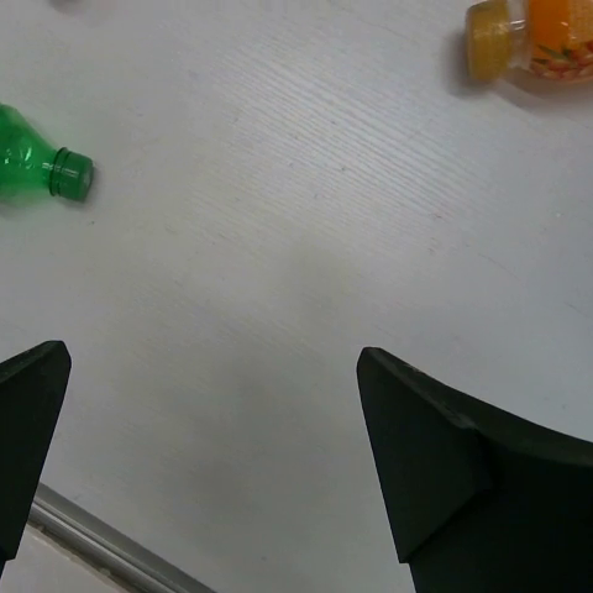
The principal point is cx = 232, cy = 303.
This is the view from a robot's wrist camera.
The orange bottle's position minus the fingertip position, in camera axes x right, y down, z forward, units of inches: what is it? Answer: (6.8, -5.9, 3.6)
